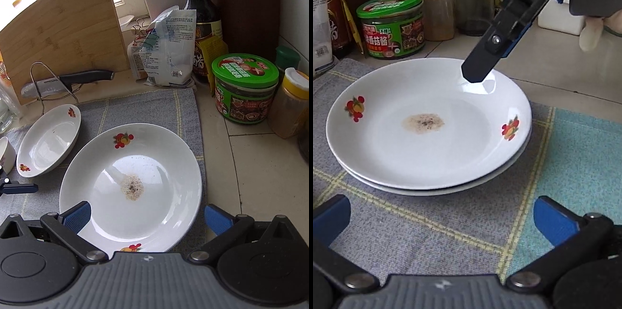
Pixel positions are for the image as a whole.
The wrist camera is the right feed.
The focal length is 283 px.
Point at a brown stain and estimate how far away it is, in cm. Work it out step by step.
Location: (425, 122)
Opposite edges: (403, 127), (442, 119)
Apparent size = sqrt((442 - 403)^2 + (127 - 119)^2) = 40 px
True size ≈ 3.8 cm
Distance from the camera = focal length * true size / apparent size = 283 * 3.8 / 40 = 26.9 cm
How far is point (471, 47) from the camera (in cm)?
42.8
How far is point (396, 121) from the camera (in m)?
0.28
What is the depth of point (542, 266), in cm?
6.5
